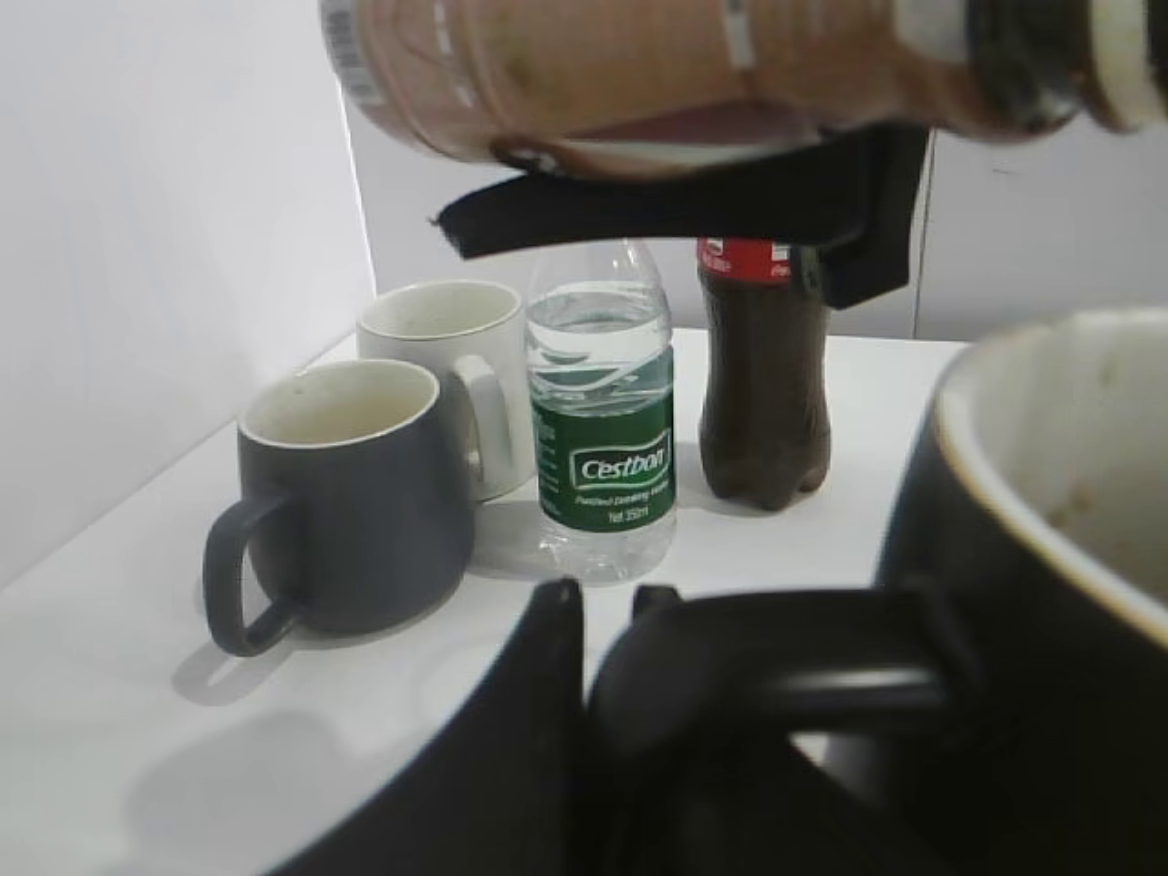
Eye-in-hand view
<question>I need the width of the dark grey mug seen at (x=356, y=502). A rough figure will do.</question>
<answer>98 mm.</answer>
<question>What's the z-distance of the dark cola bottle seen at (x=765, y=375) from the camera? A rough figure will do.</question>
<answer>392 mm.</answer>
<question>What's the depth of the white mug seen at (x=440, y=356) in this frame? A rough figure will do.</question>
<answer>404 mm.</answer>
